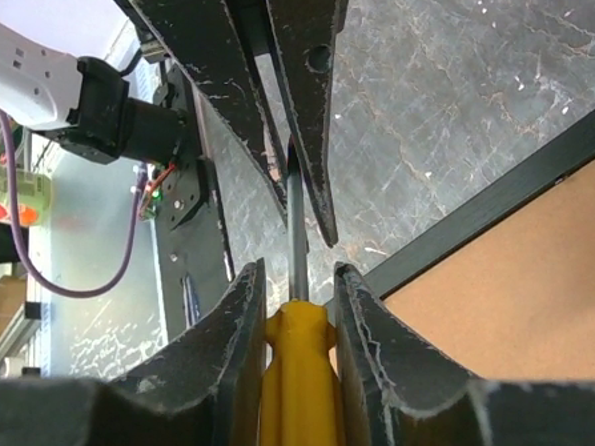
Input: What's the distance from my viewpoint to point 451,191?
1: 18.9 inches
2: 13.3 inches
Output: 2: 13.3 inches
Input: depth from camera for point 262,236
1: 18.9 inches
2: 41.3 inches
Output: 1: 18.9 inches
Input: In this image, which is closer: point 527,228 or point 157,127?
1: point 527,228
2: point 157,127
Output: 1: point 527,228
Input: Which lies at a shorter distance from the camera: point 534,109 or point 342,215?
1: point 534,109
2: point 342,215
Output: 1: point 534,109
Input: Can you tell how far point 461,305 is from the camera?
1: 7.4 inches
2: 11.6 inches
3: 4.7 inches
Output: 2: 11.6 inches
